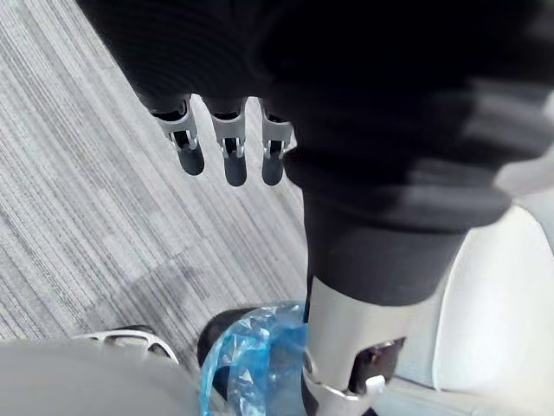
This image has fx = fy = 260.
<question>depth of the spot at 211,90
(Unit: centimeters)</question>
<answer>7.2cm</answer>
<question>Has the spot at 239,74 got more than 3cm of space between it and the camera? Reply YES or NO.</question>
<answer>YES</answer>
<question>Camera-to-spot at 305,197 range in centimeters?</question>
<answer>6.7cm</answer>
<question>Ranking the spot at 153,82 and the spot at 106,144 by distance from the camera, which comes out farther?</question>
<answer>The spot at 106,144</answer>
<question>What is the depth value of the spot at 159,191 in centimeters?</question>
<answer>56.8cm</answer>
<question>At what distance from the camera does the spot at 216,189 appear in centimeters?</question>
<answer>63.1cm</answer>
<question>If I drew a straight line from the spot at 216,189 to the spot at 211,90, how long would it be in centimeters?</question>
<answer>57.7cm</answer>
